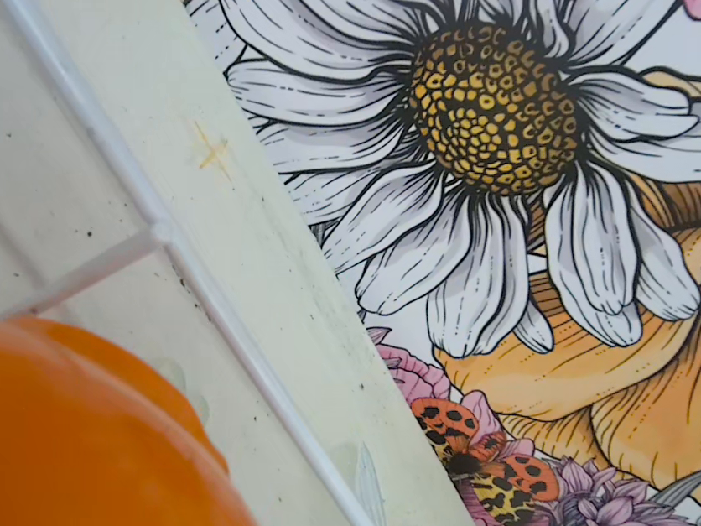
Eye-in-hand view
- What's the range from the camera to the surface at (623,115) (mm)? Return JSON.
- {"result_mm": 326}
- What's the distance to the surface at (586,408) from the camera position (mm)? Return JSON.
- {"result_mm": 426}
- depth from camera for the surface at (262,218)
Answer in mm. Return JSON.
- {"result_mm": 333}
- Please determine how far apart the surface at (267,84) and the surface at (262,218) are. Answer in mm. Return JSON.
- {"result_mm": 85}
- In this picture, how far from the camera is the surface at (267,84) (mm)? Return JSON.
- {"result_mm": 360}
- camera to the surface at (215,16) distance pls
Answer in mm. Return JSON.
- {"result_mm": 347}
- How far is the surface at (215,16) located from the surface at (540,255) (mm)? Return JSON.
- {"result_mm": 246}
